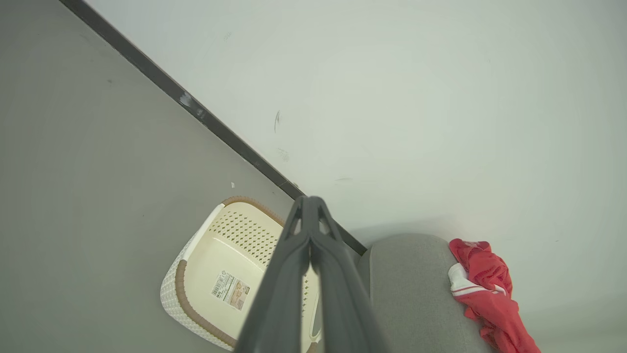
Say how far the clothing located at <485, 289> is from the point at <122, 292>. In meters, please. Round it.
0.71 metres

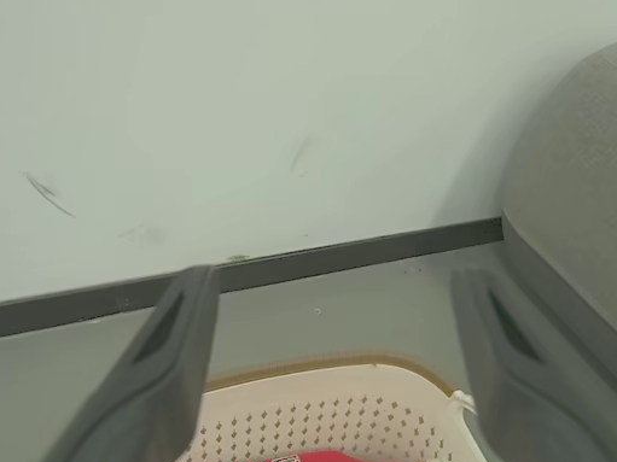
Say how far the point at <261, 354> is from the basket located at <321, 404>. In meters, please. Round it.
0.18 metres

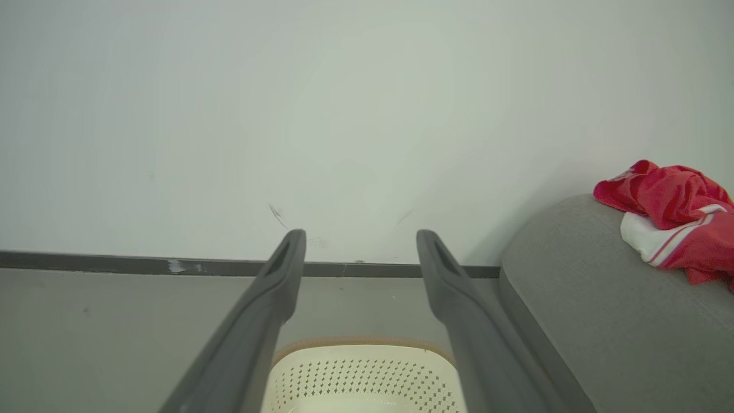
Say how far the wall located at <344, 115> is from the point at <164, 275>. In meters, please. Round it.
0.49 metres

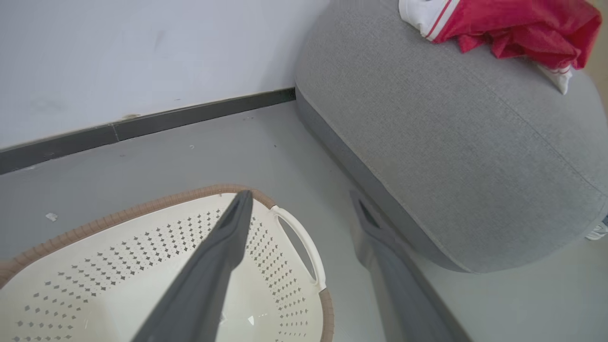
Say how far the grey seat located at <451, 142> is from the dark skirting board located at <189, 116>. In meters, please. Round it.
0.48 metres

